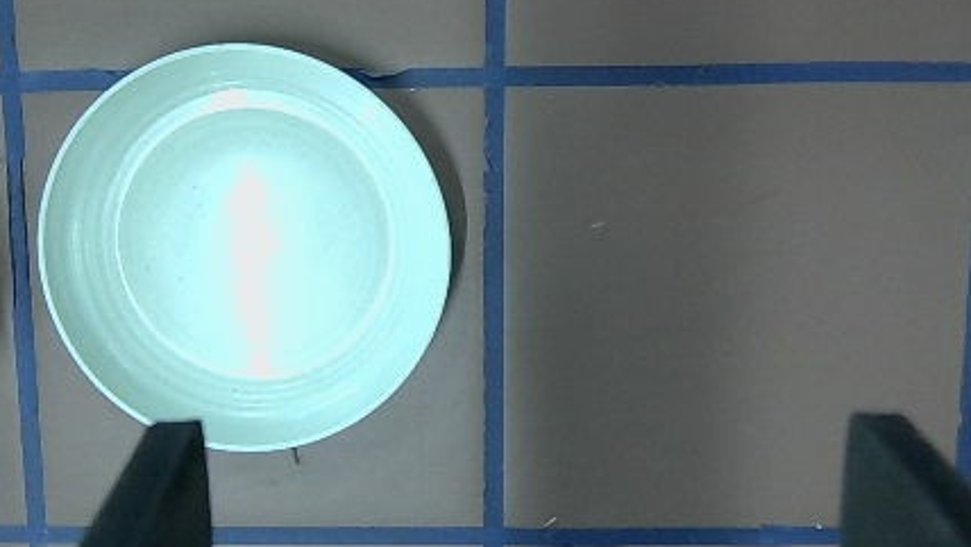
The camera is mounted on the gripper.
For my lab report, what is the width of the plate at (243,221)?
19.7cm
